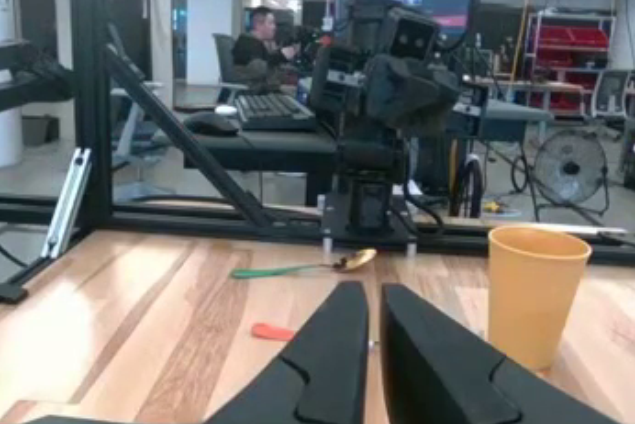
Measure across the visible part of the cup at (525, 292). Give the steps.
Real size ≈ 6.6 cm
Edge pixels: (490, 281), (570, 308)
Apparent size = √((570 − 490)² + (308 − 281)²) = 84 px
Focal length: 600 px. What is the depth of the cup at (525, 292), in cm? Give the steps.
Distance from the camera = focal length × real size / apparent size = 600 × 6.6 / 84 = 47.1 cm
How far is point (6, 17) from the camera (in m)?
4.05
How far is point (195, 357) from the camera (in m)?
0.49
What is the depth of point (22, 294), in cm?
57.7
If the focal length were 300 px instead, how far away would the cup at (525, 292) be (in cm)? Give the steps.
Distance from the camera = focal length × real size / apparent size = 300 × 6.6 / 84 = 23.6 cm
